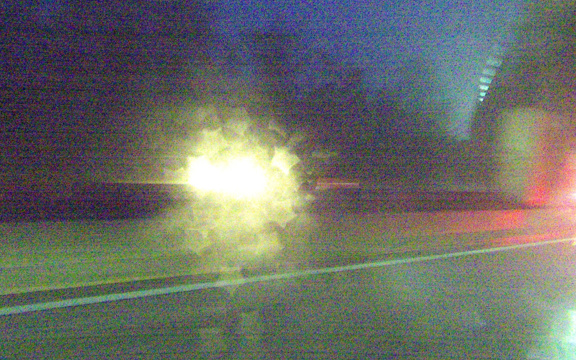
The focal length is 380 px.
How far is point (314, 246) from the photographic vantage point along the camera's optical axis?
8.07 meters

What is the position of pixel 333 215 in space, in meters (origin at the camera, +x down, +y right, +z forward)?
(0.76, 1.00, 8.58)

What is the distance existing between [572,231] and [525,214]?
5.76ft

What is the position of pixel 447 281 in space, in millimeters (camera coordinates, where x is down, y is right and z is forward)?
(1520, 2465, 6142)

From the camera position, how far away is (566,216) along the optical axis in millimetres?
16155

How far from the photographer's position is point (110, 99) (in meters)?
31.6

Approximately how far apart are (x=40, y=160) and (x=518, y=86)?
3189 cm

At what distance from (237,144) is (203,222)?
38369 millimetres

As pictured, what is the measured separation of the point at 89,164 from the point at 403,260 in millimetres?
29960

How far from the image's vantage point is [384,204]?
10.5 m

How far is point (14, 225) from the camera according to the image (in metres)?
5.05

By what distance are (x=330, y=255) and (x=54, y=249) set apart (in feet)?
17.1

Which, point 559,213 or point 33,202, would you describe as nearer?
point 33,202

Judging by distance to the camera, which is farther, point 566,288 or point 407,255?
point 407,255

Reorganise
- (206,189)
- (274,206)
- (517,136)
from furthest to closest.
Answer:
(517,136)
(206,189)
(274,206)

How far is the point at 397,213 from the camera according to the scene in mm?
9932

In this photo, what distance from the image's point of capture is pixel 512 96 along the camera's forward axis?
14453mm

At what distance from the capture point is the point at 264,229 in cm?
747

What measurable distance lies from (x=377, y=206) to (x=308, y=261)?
328cm

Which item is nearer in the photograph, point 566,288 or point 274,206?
point 566,288

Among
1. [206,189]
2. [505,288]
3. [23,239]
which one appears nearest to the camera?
[23,239]

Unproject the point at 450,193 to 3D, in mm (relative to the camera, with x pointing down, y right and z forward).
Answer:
(480, 5842, 14347)

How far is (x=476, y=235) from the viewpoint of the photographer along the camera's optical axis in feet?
38.6
